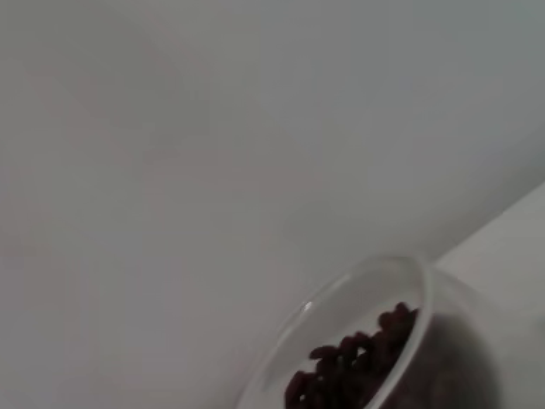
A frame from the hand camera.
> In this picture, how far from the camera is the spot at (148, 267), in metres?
Estimated at 0.441 m.
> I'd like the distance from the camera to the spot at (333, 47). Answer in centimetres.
Depth: 38.0 cm.
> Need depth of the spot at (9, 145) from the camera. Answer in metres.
Close to 0.413 m.
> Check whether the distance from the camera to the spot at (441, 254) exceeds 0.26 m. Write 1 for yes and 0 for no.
1
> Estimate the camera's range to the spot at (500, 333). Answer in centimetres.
Estimated at 32.4 cm.
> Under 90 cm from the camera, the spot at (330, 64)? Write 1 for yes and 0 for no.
1
